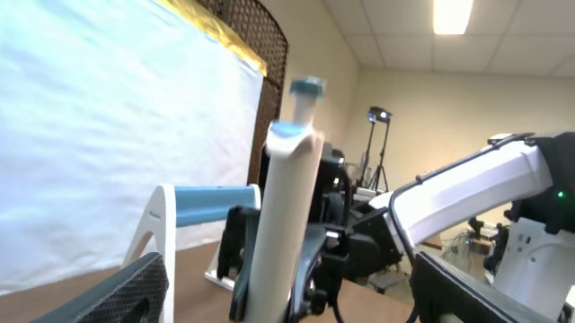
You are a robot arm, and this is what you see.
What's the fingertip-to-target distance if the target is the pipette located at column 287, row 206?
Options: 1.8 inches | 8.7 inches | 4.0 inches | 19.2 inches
1.8 inches
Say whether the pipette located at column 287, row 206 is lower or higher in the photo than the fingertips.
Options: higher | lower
higher
